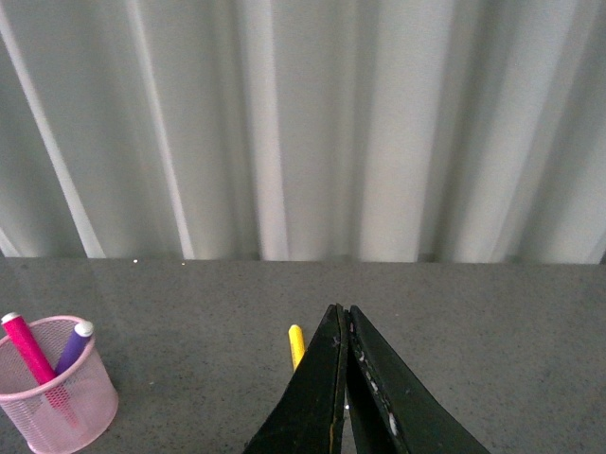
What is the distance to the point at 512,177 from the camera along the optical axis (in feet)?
1.705

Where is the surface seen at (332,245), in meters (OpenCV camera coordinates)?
(0.050, 0.023, 0.641)

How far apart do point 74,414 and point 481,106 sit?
0.584 metres

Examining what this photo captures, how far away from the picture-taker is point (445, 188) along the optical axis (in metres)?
0.589

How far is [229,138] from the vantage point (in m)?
0.548

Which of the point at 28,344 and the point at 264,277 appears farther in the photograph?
the point at 264,277

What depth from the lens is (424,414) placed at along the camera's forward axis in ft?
0.203

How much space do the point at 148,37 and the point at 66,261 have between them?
1.307 ft

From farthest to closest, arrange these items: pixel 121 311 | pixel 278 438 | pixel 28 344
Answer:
1. pixel 121 311
2. pixel 28 344
3. pixel 278 438

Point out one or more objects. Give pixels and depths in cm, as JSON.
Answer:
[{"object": "cup", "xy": [62, 402], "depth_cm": 31.9}]

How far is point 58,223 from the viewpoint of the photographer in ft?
2.106

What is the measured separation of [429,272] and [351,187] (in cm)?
18.1

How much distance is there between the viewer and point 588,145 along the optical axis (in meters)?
0.525

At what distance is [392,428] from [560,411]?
17.07 inches

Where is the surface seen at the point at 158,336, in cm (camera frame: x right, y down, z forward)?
(-18.5, 13.4, 47.9)

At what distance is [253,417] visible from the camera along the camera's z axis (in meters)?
0.380

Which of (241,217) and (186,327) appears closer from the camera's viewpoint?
(186,327)

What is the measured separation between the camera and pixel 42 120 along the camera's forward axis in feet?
1.580
